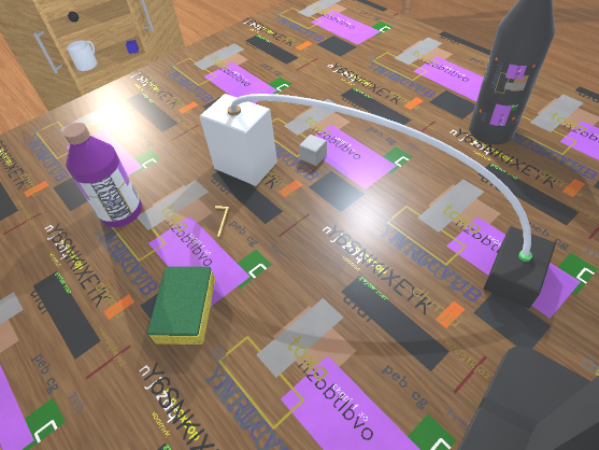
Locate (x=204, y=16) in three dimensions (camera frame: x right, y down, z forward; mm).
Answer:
(-541, -1187, 2506)

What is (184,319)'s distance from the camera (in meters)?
0.55

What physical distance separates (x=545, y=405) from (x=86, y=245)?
0.64m

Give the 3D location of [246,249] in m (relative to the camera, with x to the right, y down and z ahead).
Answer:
(-0.078, 0.036, 0.654)

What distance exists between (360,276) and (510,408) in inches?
9.11

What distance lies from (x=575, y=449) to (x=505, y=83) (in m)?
0.51

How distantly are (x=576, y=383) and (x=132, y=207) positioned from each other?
2.078 ft

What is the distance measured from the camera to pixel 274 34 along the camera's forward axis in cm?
103.6

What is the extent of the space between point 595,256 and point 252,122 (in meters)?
0.52

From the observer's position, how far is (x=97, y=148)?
1.989 feet

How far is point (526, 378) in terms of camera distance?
0.51 m

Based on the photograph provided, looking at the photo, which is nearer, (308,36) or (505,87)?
(505,87)

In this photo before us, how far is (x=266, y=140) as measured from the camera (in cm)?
70.2

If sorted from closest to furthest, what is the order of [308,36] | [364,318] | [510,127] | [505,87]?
1. [364,318]
2. [505,87]
3. [510,127]
4. [308,36]

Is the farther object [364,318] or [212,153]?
[212,153]

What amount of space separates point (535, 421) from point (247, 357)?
32.6 cm

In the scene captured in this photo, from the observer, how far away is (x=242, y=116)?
2.182ft

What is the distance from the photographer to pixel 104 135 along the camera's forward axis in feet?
2.76

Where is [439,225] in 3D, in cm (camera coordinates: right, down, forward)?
(20.7, 0.1, 65.9)

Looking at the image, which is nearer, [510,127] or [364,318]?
[364,318]

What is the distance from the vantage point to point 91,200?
2.133 feet

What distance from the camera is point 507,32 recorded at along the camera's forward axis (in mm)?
626

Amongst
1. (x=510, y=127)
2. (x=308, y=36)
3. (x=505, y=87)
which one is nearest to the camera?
(x=505, y=87)
